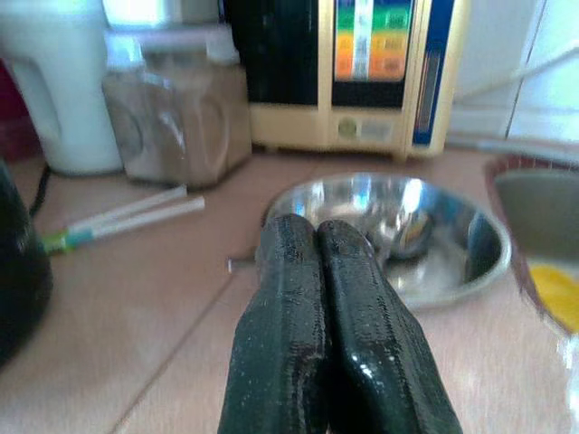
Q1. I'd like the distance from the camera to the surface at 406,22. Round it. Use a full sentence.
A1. In camera coordinates, the surface at 406,22 has a depth of 33 cm.

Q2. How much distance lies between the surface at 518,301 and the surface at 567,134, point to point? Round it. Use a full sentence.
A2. The distance from the surface at 518,301 to the surface at 567,134 is 38 cm.

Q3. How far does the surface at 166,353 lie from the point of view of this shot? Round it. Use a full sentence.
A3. From the lens, the surface at 166,353 is about 20 cm away.

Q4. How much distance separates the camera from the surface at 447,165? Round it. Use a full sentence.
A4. Looking through the camera, the surface at 447,165 is about 41 cm away.

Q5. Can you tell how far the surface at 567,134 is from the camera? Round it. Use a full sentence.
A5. From where the picture was taken, the surface at 567,134 is about 48 cm away.

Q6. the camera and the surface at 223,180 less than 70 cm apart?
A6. Yes

